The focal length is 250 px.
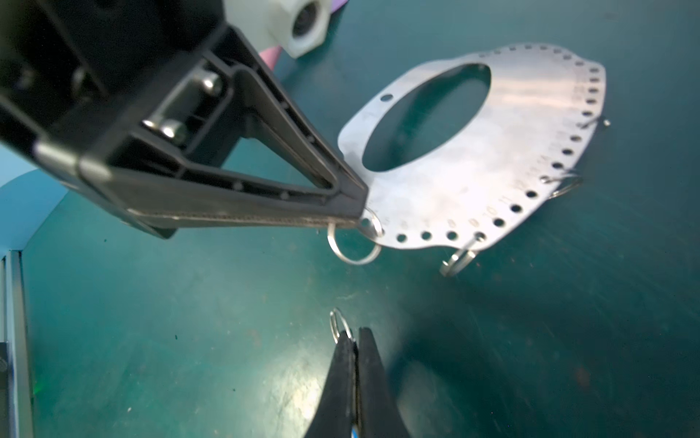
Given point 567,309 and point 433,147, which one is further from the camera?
point 433,147

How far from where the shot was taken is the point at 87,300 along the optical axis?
26.5cm

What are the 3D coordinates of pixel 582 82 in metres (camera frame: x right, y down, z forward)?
(0.126, -0.060, 0.134)

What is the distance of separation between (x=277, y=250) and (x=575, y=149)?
19.0 cm

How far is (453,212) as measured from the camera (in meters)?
0.12

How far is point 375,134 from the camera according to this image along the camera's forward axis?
19.0cm

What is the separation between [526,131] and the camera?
0.13 metres

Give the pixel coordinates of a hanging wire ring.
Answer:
(354,245)

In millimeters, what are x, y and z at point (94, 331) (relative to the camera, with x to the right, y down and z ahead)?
(-253, 121, 240)

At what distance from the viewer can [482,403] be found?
108 millimetres

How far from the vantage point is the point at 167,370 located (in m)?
0.18

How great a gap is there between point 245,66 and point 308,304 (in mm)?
130

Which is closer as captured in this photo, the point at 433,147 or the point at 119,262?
the point at 433,147

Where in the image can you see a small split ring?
(337, 322)

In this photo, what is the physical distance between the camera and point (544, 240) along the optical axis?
12.1 cm

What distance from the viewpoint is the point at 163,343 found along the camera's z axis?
0.647 ft

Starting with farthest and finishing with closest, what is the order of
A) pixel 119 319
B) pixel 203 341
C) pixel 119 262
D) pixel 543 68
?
pixel 119 262 → pixel 119 319 → pixel 203 341 → pixel 543 68

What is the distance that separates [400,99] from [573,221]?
0.433 feet

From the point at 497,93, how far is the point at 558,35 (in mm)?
59
